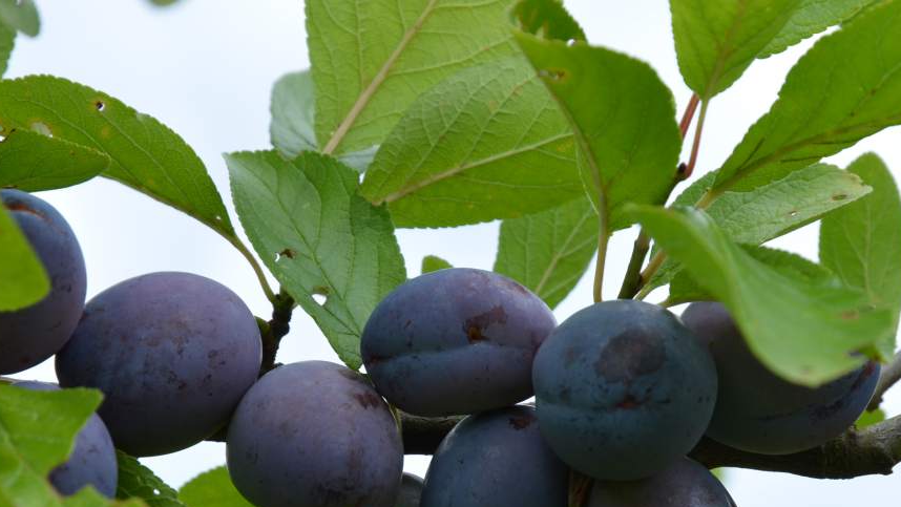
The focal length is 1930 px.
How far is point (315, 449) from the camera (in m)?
0.337
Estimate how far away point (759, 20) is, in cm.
33.8
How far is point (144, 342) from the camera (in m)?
0.340
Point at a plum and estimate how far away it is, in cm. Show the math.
Position in the image: (163, 358)
Endpoints: (60, 383), (258, 331)
Span in pixels = sqrt((258 - 60)**2 + (383 - 331)**2) = 205 px
Physical span ~ 3.7 cm
Distance = focal length * physical span / span in pixels = 1930 * 3.7 / 205 = 34.8 cm
